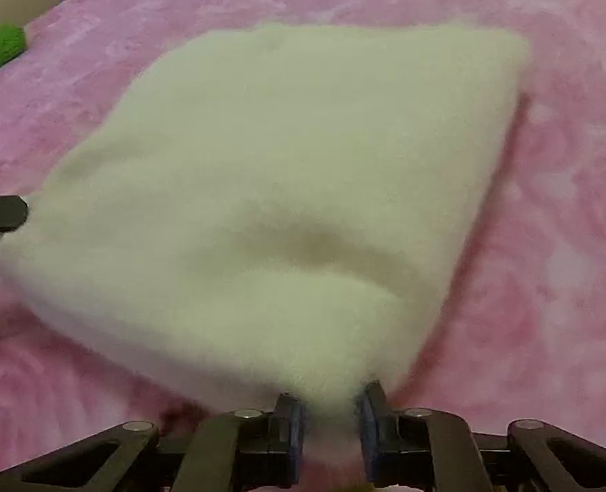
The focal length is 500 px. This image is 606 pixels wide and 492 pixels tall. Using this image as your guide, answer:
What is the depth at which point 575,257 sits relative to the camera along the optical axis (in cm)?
17.8

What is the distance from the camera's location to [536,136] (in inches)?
9.11

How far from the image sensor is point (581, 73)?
0.857 ft

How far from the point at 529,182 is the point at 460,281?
0.06 meters

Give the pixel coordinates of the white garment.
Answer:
(278, 180)

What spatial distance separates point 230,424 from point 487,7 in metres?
0.40

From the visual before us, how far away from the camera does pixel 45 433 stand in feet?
0.60

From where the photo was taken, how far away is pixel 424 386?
159mm

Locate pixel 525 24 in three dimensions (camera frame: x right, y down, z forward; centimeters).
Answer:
(16.5, -17.0, 32.9)

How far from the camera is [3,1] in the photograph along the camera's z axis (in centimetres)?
141.3

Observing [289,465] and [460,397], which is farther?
[460,397]

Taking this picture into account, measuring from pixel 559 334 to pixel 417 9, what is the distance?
1.135ft

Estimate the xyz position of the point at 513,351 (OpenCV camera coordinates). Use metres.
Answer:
(0.072, 0.036, 0.161)

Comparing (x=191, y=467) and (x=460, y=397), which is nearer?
(x=191, y=467)

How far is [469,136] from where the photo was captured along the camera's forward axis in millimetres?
194

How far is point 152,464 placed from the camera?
3.16 inches

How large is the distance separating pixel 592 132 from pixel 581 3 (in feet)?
0.63

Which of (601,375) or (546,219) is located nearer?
(601,375)
